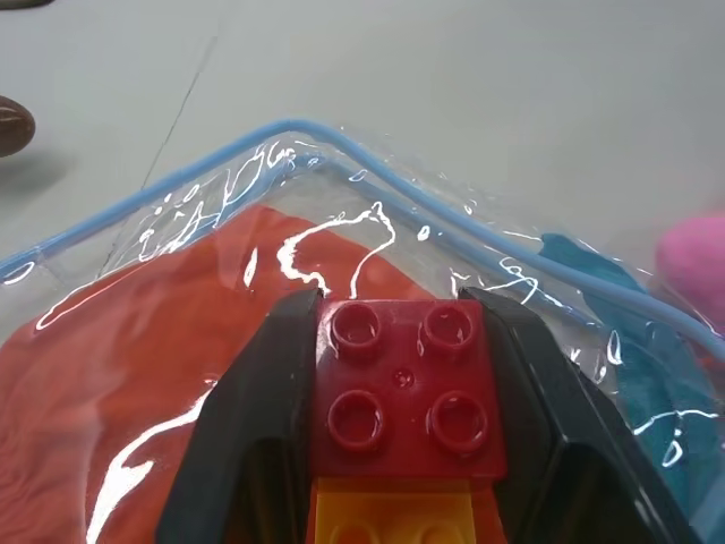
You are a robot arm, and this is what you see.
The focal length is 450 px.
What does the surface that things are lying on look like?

Smooth, pale grey, with a thin crack-like line

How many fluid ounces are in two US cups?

16 fluid ounces

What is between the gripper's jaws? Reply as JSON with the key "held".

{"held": "studded toy bricks"}

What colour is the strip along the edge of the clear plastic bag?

The strip along the edge of the bag is light blue.

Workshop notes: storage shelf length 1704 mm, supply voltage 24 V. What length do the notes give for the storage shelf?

1704 mm

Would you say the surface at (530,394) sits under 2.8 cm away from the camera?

no

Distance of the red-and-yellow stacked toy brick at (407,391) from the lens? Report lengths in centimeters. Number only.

7.1

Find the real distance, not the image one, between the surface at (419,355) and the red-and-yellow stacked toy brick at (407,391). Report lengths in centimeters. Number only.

0.7

